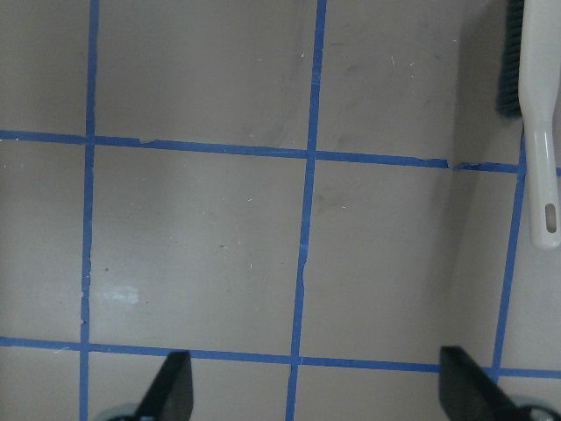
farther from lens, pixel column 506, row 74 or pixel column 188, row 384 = pixel column 506, row 74
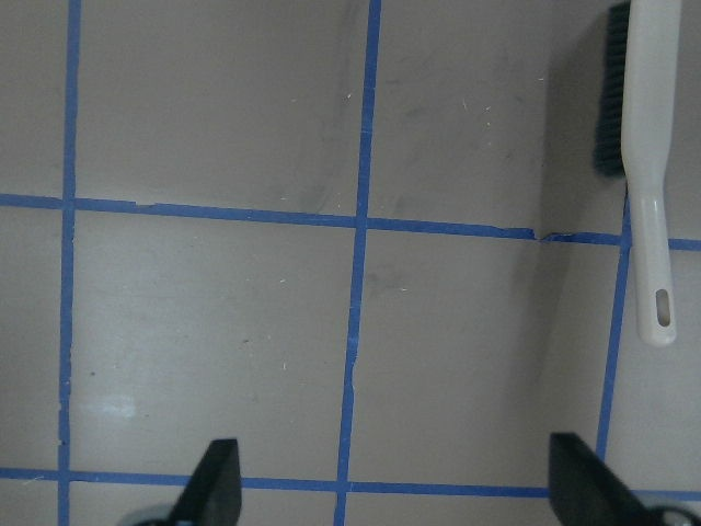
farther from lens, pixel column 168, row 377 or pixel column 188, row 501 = pixel column 168, row 377
